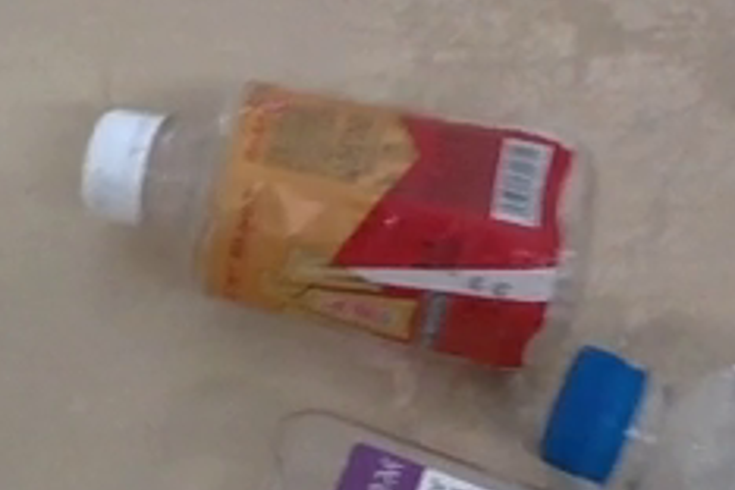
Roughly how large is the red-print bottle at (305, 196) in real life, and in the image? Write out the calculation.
Real size ≈ 13.2 cm
Endpoints: (89, 143), (580, 265)
Size in the image = √((580 − 89)² + (265 − 143)²) = 506 px
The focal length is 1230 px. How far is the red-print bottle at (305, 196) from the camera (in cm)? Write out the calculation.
Depth = focal length × real size ÷ size in the image = 1230 × 13.2 ÷ 506 = 32.1 cm
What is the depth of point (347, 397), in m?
0.334
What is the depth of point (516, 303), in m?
0.308
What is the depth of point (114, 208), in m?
0.322
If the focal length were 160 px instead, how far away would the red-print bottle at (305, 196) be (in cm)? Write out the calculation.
Depth = focal length × real size ÷ size in the image = 160 × 13.2 ÷ 506 = 4.2 cm
